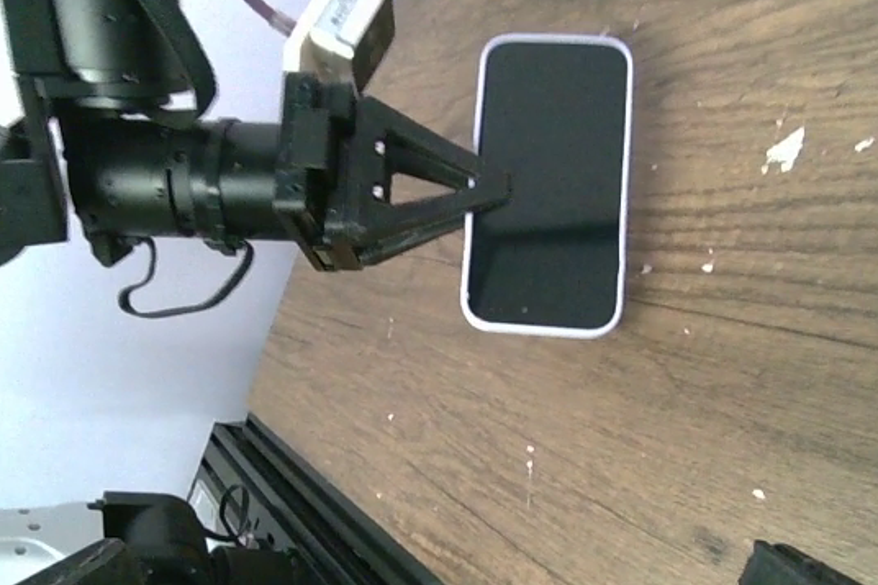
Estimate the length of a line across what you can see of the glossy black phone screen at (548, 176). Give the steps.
Real span ~ 15.1 cm
Edge pixels: (540, 335), (557, 35)
Span in pixels = sqrt((557 - 540)**2 + (335 - 35)**2) = 300 px
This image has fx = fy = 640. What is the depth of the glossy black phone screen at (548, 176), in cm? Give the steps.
Distance = focal length * real span / span in pixels = 640 * 15.1 / 300 = 32.2 cm
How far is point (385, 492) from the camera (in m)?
0.432
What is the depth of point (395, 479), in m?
0.428
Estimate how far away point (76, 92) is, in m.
0.267
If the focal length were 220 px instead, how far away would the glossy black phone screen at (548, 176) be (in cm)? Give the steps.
Distance = focal length * real span / span in pixels = 220 * 15.1 / 300 = 11.1 cm
